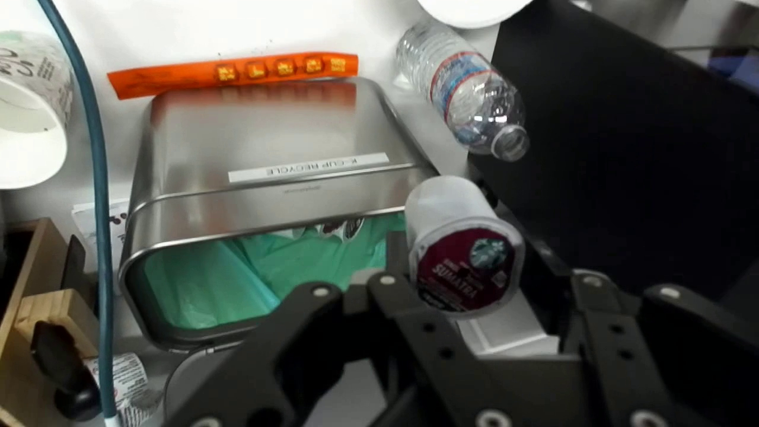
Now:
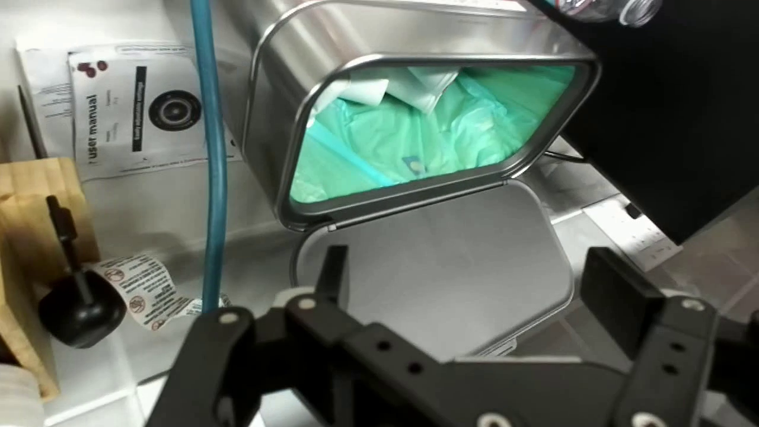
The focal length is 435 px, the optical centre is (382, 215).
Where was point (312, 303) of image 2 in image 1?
on the gripper
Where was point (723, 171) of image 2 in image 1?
hidden
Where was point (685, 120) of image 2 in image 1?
[630, 239]
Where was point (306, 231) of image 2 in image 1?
[189, 353]
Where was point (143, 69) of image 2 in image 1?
hidden
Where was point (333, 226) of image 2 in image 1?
[211, 350]
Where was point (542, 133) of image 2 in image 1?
hidden
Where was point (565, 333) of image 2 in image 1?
out of view
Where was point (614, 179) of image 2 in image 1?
hidden
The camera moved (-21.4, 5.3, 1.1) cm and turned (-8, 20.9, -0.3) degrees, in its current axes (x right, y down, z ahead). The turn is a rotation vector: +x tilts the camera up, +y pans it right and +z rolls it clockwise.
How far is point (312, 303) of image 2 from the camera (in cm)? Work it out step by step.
Same point in image 1: it moves with the camera, so can't triangulate
Estimated depth ≈ 11.6 cm
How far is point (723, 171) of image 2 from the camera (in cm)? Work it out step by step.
Same point in image 1: hidden, so can't triangulate
Estimated depth ≈ 38.2 cm
